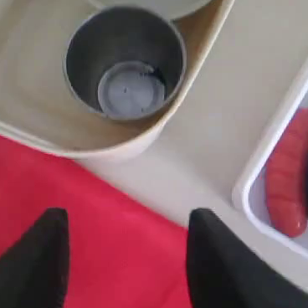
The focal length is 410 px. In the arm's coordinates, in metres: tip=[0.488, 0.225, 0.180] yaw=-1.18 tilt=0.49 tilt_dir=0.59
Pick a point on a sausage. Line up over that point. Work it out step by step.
Sausage: pixel (289, 176)
Spot straight below the gripper: (149, 200)
Gap right in the picture ≈ 0.096 m
Gap up in the picture ≈ 0.020 m
Picture right, in the arm's axes = (cos(yaw), sin(yaw)) = (cos(-1.18), sin(-1.18)) = (0.381, -0.925)
Picture up, in the arm's axes = (-sin(yaw), cos(yaw)) = (0.925, 0.381)
Move = gap right × picture right + gap up × picture up = 0.096 × (0.381, -0.925) + 0.020 × (0.925, 0.381) = (0.055, -0.081) m
Goal = tip + move = (0.488, 0.225) + (0.055, -0.081) = (0.543, 0.144) m
Length of the move = √(0.055² + (-0.081)²) = 0.098 m
Lined up to begin with (within 0.02 m)? 0.098 ≥ 0.02, so no
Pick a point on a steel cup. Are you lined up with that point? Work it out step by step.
Steel cup: pixel (126, 64)
Spot straight below the gripper: (149, 200)
Gap right in the picture ≈ -0.021 m
Gap up in the picture ≈ 0.107 m
Picture right, in the arm's axes = (cos(yaw), sin(yaw)) = (cos(-1.18), sin(-1.18)) = (0.381, -0.925)
Picture up, in the arm's axes = (-sin(yaw), cos(yaw)) = (0.925, 0.381)
Move = gap right × picture right + gap up × picture up = -0.021 × (0.381, -0.925) + 0.107 × (0.925, 0.381) = (0.091, 0.060) m
Goal = tip + move = (0.488, 0.225) + (0.091, 0.060) = (0.579, 0.285) m
Length of the move = √(0.091² + 0.060²) = 0.109 m
Lined up (within 0.02 m)? 0.109 ≥ 0.02, so no
